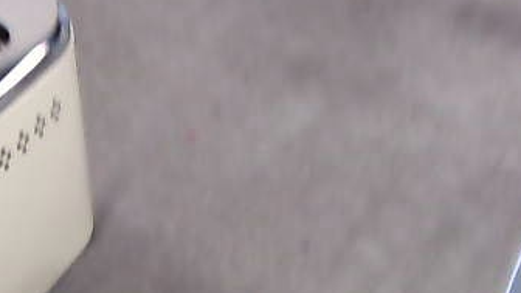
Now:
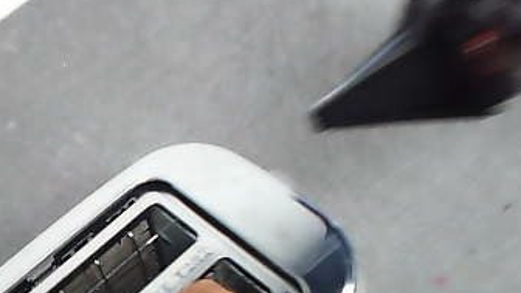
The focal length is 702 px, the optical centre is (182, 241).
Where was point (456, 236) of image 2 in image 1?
[203, 100]
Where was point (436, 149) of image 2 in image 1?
[183, 33]
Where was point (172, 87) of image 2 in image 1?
out of view
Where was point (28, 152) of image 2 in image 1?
out of view
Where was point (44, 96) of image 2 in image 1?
out of view
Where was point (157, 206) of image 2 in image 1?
out of view
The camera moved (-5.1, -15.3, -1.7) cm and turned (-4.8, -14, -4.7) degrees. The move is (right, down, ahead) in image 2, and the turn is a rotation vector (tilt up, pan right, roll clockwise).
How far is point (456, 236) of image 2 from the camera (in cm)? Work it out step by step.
In image 1: (203, 100)
Lens distortion: small
With the camera's turn undone = (203, 100) rotated by (4.8, 14, 4.7) degrees = (397, 40)
Disparity in y = 40 - 236 = -196 px
Pixels from centre = 40 - 241 = -201 px
Depth = (focal length * move down - pixels from centre * move ahead) / disparity = (702 * (-15.3) - (-201) * (-1.7)) / (-196) = (-10740.6 - 341.7) / (-196) = -11082.3 / (-196) = 56.5 cm
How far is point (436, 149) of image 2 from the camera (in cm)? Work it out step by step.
In image 1: (183, 33)
Lens distortion: small
With the camera's turn undone = (183, 33) rotated by (4.8, 14, 4.7) degrees = (382, -33)
Disparity in y = -33 - 149 = -182 px
Pixels from centre = -33 - 241 = -274 px
Depth = (focal length * move down - pixels from centre * move ahead) / disparity = (702 * (-15.3) - (-274) * (-1.7)) / (-182) = (-10740.6 - 465.8) / (-182) = -11206.4 / (-182) = 61.6 cm
